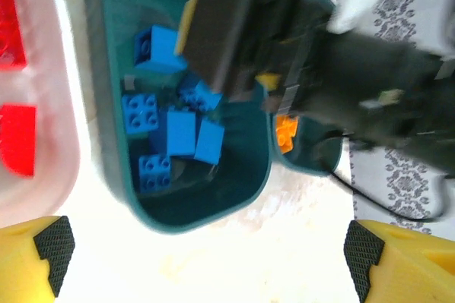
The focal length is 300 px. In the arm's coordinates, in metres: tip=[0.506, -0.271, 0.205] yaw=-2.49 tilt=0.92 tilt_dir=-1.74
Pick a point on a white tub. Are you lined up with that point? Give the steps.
White tub: pixel (4, 199)
Spot straight below the gripper: (74, 197)
Offset right in the picture ≈ -0.024 m
Offset up in the picture ≈ -0.005 m
Picture right, in the arm's axes = (cos(yaw), sin(yaw)) = (cos(-2.49), sin(-2.49)) = (-0.795, -0.606)
Picture up, in the arm's axes = (-sin(yaw), cos(yaw)) = (0.606, -0.795)
Move = offset right · picture right + offset up · picture up = -0.024 · (-0.795, -0.606) + (-0.005) · (0.606, -0.795) = (0.016, 0.019) m
New position = tip + move = (0.506, -0.271) + (0.016, 0.019) = (0.522, -0.252) m
Distance to move = √(0.016² + 0.019²) = 0.025 m
Lined up (within 0.02 m)? 0.025 ≥ 0.02, so no
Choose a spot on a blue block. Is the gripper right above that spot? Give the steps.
Blue block: pixel (154, 56)
Spot straight below the gripper: (74, 197)
Offset right in the picture ≈ 0.072 m
Offset up in the picture ≈ 0.111 m
Picture right, in the arm's axes = (cos(yaw), sin(yaw)) = (cos(-2.49), sin(-2.49)) = (-0.795, -0.606)
Picture up, in the arm's axes = (-sin(yaw), cos(yaw)) = (0.606, -0.795)
Move = offset right · picture right + offset up · picture up = 0.072 · (-0.795, -0.606) + 0.111 · (0.606, -0.795) = (0.010, -0.132) m
New position = tip + move = (0.506, -0.271) + (0.010, -0.132) = (0.516, -0.403) m
Distance to move = √(0.010² + (-0.132)²) = 0.132 m
Lined up (within 0.02 m)? 0.132 ≥ 0.02, so no
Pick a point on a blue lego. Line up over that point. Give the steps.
Blue lego: pixel (154, 167)
Spot straight below the gripper: (74, 197)
Offset right in the picture ≈ 0.082 m
Offset up in the picture ≈ 0.015 m
Picture right, in the arm's axes = (cos(yaw), sin(yaw)) = (cos(-2.49), sin(-2.49)) = (-0.795, -0.606)
Picture up, in the arm's axes = (-sin(yaw), cos(yaw)) = (0.606, -0.795)
Move = offset right · picture right + offset up · picture up = 0.082 · (-0.795, -0.606) + 0.015 · (0.606, -0.795) = (-0.056, -0.062) m
New position = tip + move = (0.506, -0.271) + (-0.056, -0.062) = (0.450, -0.333) m
Distance to move = √((-0.056)² + (-0.062)²) = 0.084 m
Already lined up (within 0.02 m)? 0.084 ≥ 0.02, so no
